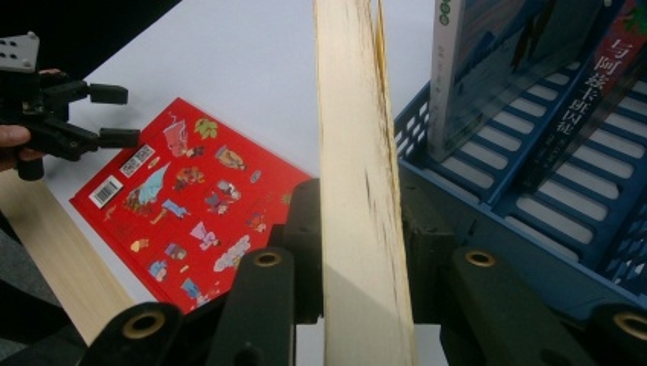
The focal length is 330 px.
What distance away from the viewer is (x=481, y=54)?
0.757ft

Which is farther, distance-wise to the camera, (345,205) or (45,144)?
(45,144)

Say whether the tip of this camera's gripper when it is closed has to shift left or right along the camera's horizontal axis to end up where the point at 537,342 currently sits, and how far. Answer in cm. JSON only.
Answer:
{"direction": "right", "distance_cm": 2.3}

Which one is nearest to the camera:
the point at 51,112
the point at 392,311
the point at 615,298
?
the point at 392,311

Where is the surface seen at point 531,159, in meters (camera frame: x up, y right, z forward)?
(0.018, 0.156, 0.247)

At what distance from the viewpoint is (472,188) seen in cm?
29.3

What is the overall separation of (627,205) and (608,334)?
283 mm

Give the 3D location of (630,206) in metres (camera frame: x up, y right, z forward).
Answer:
(-0.019, 0.243, 0.260)

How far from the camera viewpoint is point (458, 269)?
2.65 inches

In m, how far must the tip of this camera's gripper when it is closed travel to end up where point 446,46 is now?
0.15

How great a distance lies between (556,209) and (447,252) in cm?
25.4

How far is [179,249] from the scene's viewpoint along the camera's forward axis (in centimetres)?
31.7

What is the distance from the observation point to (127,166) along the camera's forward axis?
15.00 inches

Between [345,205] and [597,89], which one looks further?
[597,89]

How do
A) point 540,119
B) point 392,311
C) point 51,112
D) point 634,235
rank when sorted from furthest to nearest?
point 51,112, point 540,119, point 634,235, point 392,311

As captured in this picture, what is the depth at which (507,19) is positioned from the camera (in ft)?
0.73

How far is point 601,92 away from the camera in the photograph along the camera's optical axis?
0.18m

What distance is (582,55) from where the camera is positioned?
33.8cm

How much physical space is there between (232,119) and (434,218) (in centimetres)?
35.4

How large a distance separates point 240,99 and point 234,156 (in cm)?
9.4

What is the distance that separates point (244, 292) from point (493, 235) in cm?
19.0

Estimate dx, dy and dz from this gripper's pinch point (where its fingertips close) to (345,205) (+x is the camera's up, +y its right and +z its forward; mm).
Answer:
(1, -4, -35)

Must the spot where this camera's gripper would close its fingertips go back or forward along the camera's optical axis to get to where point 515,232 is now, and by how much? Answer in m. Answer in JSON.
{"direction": "forward", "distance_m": 0.075}

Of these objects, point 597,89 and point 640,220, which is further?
point 640,220

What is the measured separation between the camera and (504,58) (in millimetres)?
257

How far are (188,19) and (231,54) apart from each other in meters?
0.13

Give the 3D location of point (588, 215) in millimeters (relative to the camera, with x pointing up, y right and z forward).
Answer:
(-26, 212, 264)
